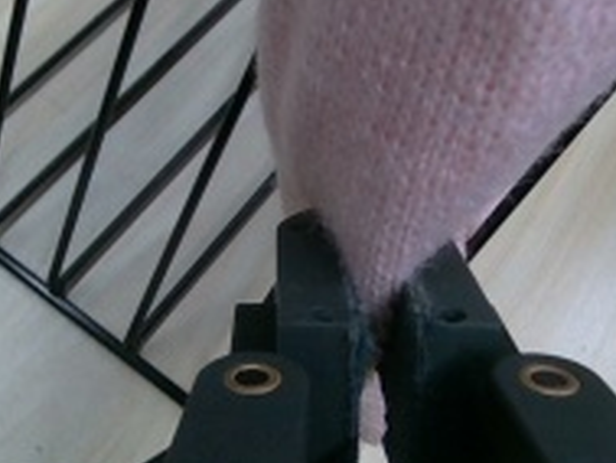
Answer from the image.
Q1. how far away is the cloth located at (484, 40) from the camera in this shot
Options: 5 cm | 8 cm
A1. 8 cm

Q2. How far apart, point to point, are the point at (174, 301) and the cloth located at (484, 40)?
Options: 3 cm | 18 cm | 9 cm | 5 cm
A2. 18 cm

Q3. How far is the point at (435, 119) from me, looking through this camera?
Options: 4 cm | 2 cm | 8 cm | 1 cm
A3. 8 cm

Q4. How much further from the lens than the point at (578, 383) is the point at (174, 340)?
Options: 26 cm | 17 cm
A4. 17 cm

